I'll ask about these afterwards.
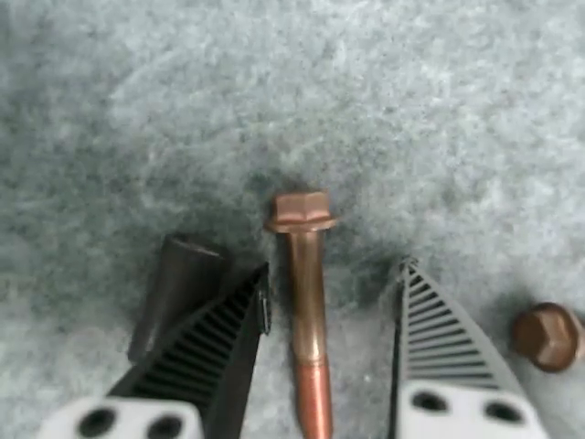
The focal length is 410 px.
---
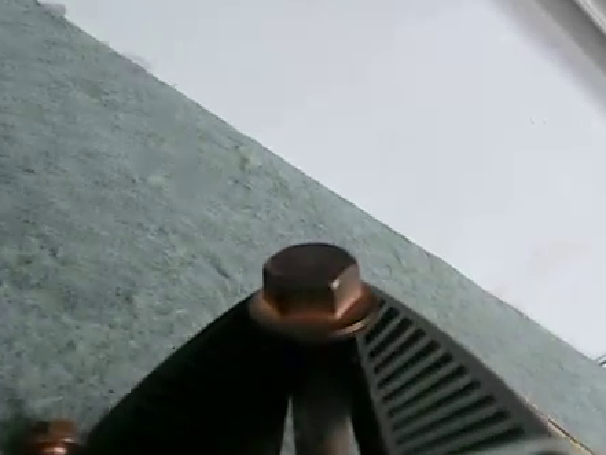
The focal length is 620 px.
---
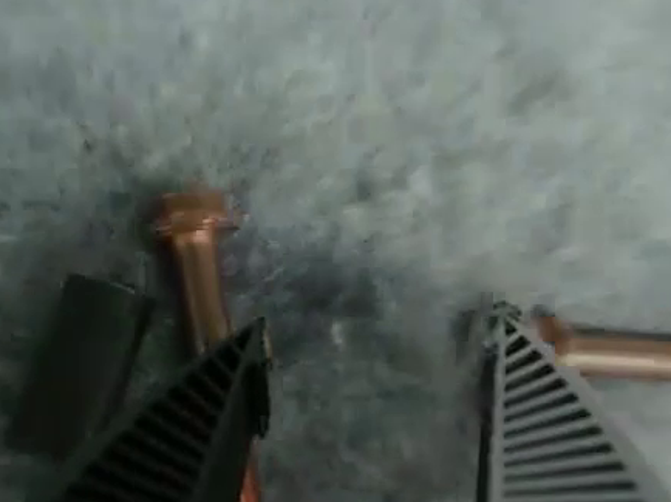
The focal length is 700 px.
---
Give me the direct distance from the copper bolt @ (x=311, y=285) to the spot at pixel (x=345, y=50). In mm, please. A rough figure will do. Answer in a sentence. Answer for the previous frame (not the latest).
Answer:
The distance is about 359 millimetres.
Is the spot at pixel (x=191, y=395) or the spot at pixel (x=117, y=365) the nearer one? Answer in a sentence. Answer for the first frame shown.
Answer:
The spot at pixel (x=191, y=395) is closest.
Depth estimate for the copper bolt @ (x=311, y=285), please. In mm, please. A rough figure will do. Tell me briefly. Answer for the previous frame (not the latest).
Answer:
Approximately 110 millimetres.
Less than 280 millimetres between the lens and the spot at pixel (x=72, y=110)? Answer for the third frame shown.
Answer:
Yep
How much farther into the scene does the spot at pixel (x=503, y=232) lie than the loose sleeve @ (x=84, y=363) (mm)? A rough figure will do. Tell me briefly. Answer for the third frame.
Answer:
42 millimetres behind.
